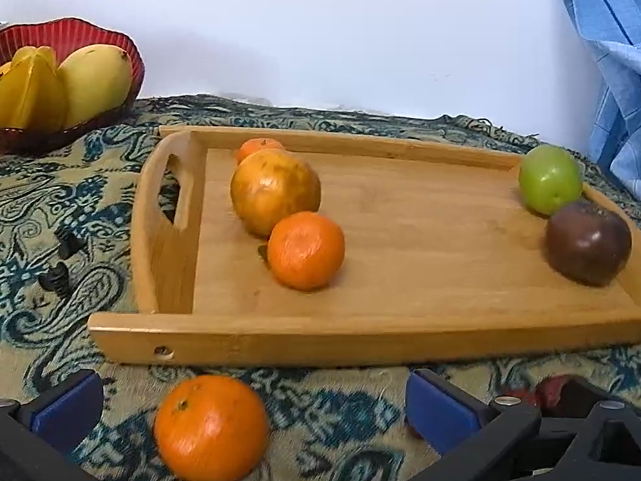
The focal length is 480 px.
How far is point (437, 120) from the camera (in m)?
0.655
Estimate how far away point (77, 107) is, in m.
0.428
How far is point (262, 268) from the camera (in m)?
0.263
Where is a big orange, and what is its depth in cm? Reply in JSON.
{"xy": [211, 430], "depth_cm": 15.5}
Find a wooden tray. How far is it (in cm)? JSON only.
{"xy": [447, 273], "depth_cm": 27.4}
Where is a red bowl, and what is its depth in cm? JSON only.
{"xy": [67, 34], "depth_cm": 52.4}
